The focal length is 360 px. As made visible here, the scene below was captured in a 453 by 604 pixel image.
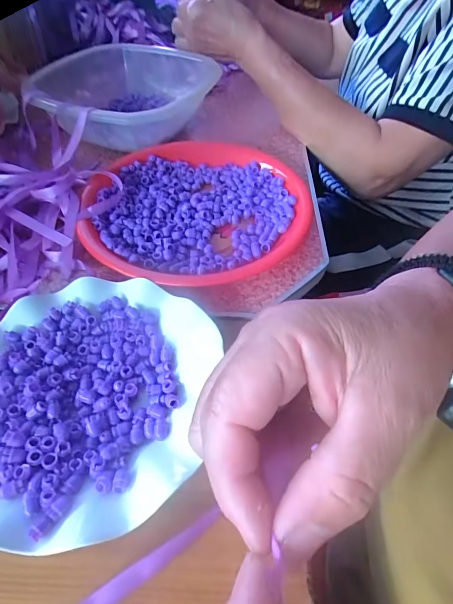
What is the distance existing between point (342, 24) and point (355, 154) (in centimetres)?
46.2

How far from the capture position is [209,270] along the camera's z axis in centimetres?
31.3

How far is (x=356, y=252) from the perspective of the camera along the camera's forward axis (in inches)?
25.88

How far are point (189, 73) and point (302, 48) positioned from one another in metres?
0.312

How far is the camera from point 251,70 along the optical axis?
50.4 cm

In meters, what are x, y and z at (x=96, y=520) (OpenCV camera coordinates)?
(-0.069, 0.116, 0.192)

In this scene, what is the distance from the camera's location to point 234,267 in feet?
1.048

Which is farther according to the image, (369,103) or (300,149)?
(369,103)

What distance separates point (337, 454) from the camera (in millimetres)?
109

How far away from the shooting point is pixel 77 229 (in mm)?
333

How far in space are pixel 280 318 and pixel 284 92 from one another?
427 mm

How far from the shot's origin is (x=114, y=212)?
0.362 metres

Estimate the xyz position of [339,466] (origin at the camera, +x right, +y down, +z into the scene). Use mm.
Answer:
(33, 48, 107)

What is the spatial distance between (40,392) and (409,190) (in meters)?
0.603

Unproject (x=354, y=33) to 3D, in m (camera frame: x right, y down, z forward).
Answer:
(0.250, -0.527, 0.712)

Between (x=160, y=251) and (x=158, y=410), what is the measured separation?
149mm

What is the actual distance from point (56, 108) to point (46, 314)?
257mm

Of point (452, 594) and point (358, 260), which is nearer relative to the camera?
point (452, 594)

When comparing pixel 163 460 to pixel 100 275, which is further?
pixel 100 275

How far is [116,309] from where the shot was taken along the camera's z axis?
0.939 ft

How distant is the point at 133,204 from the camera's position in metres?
0.378

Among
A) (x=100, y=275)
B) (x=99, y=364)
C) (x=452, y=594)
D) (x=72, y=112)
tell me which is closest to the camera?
(x=452, y=594)

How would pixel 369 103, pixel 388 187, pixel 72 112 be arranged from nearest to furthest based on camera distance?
pixel 72 112, pixel 388 187, pixel 369 103
